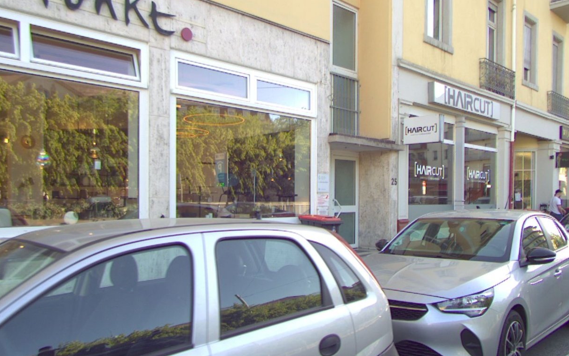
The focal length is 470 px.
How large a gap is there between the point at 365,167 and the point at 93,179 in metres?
6.74

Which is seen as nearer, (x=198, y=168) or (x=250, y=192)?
(x=250, y=192)

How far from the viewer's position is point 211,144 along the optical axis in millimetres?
11796

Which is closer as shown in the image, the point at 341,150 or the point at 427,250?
the point at 427,250

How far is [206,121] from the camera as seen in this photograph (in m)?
9.83

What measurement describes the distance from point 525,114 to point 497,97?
7.49ft

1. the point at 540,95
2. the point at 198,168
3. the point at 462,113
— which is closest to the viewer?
the point at 198,168

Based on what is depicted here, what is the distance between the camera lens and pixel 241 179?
10.9m

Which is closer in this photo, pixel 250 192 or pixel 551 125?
pixel 250 192

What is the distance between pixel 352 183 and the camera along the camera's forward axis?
11.7 metres

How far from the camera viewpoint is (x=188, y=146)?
12498 mm

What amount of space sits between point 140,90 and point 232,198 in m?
4.88

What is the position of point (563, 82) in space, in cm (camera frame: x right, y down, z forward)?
(1116, -368, 1969)

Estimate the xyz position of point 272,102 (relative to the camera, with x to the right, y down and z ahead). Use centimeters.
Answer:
(-27, -156, 1021)

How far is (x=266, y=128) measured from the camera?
10.3 m

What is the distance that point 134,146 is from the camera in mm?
6840

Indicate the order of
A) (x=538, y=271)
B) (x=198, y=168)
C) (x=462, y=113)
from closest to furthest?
(x=538, y=271), (x=198, y=168), (x=462, y=113)

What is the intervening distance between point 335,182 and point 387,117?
1863 millimetres

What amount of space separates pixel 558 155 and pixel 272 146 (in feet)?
46.3

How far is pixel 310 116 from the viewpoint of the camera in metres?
9.03

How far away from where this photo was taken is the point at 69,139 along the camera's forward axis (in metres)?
16.1

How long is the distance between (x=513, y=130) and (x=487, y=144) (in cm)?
159

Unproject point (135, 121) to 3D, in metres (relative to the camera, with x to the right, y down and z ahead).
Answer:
(-2.22, -0.80, 6.83)
